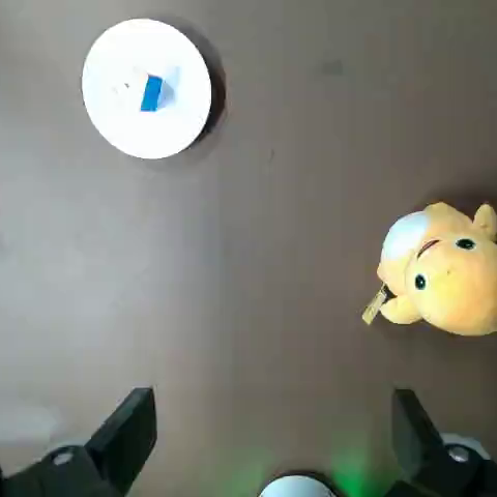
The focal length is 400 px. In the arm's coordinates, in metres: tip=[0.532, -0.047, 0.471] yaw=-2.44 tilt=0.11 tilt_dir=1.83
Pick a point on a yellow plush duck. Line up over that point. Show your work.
Yellow plush duck: pixel (445, 271)
Spot straight below the gripper: (309, 220)
Offset right in the image ≈ 0.143 m
Offset up in the image ≈ -0.023 m
Image right, in the arm's axes = (cos(yaw), sin(yaw)) = (cos(-2.44), sin(-2.44)) = (-0.764, -0.645)
Image up, in the arm's axes = (-sin(yaw), cos(yaw)) = (0.645, -0.764)
Move = offset right × image right + offset up × image up = 0.143 × (-0.764, -0.645) + (-0.023) × (0.645, -0.764) = (-0.124, -0.075) m
Target = tip + move = (0.532, -0.047) + (-0.124, -0.075) = (0.408, -0.122) m
Length of the move = √((-0.124)² + (-0.075)²) = 0.145 m
Lined up before the move (within 0.02 m)? 0.145 ≥ 0.02, so no
